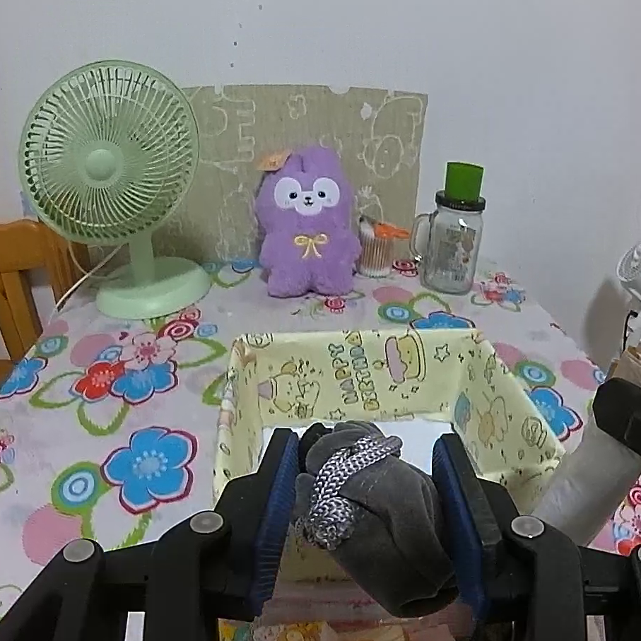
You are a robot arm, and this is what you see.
If this photo were rotated 180 degrees, which would then sit nearer the top edge, the green fan or the purple plush toy?
The purple plush toy
If this photo were flipped upside down, would the purple plush toy appear above the green fan?
Yes
For an arm entering from the left edge of the camera's view, which of the purple plush toy or the green fan is first in line?
The green fan
Would a depth camera at this viewpoint give the green fan a lesser depth reading than the purple plush toy?
Yes
To find the green fan in the image after spotting the purple plush toy, should I look left or right?
Left
If you set aside whichever of the green fan and the purple plush toy is farther from the camera, is the green fan what remains?
Yes
